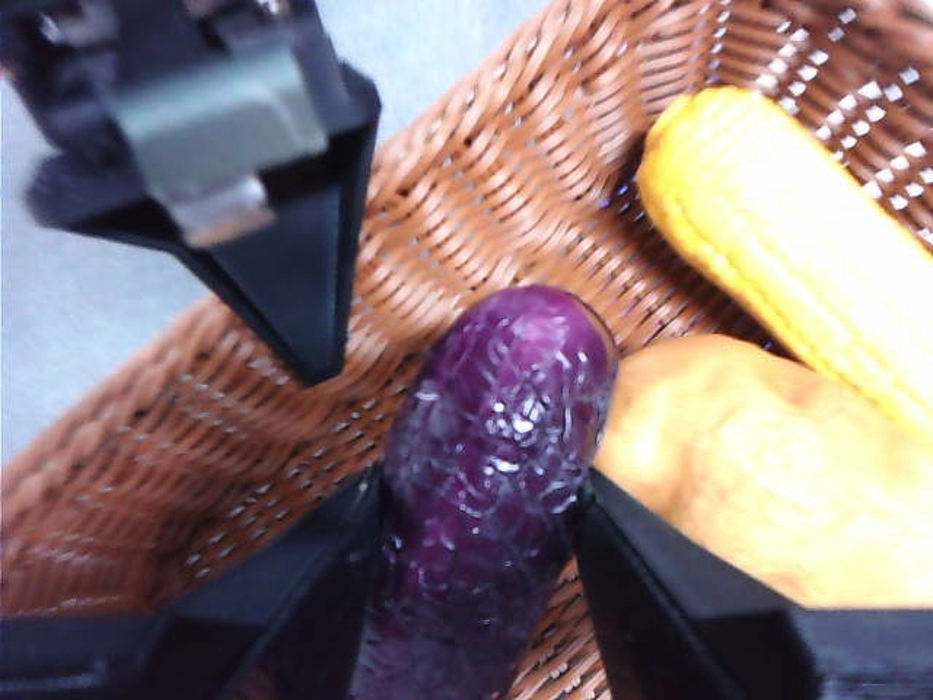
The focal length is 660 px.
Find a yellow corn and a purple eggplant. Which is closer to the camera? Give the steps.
Yellow corn: at (805, 283), depth ≈ 17.7 cm
Purple eggplant: at (497, 429), depth ≈ 9.8 cm
Comparison: 9.8 < 17.7
Closer to the camera: purple eggplant
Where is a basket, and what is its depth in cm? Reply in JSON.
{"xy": [198, 451], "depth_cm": 18.9}
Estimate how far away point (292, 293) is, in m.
0.133
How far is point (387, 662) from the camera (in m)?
0.102
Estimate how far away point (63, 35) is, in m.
0.102
